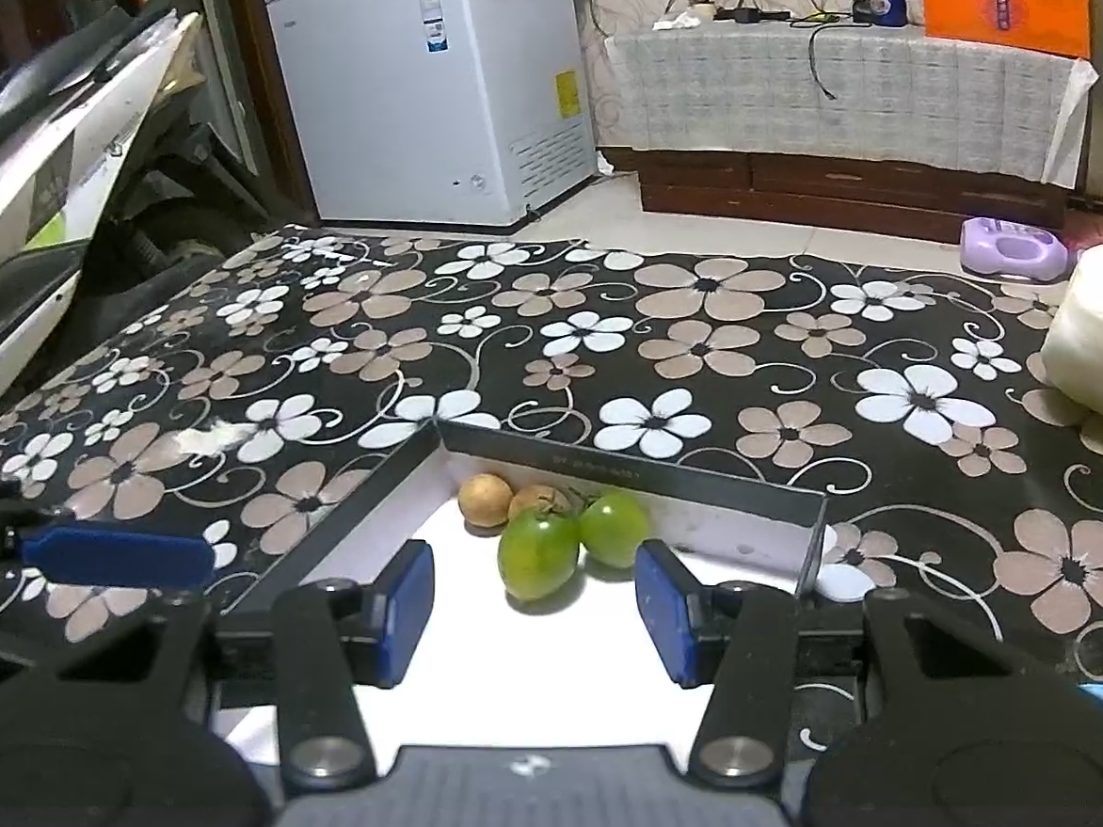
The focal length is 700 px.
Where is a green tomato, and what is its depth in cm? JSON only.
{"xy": [614, 526], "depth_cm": 25.2}
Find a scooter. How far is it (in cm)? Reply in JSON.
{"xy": [70, 198], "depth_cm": 92.1}
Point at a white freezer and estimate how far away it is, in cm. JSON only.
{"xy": [430, 63], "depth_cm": 172.1}
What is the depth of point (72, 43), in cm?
89.0
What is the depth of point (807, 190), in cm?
160.2
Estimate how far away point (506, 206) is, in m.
1.873
